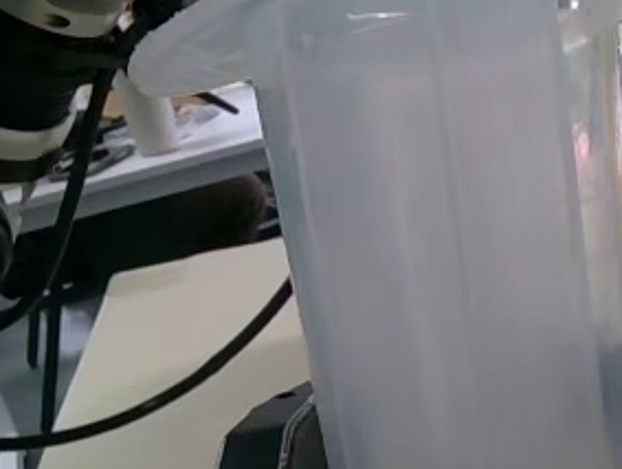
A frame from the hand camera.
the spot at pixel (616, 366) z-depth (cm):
7.5
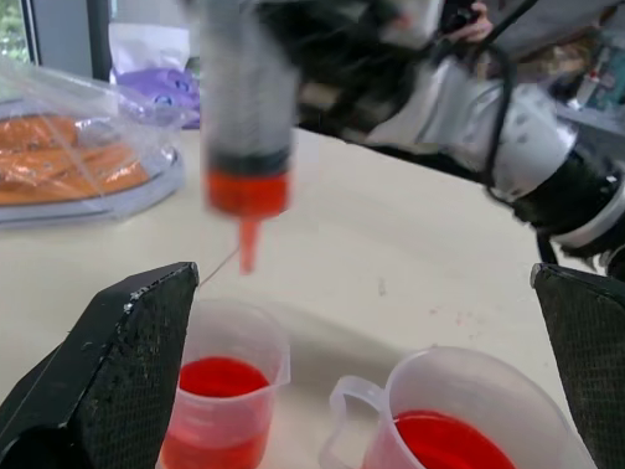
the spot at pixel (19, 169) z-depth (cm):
45.3
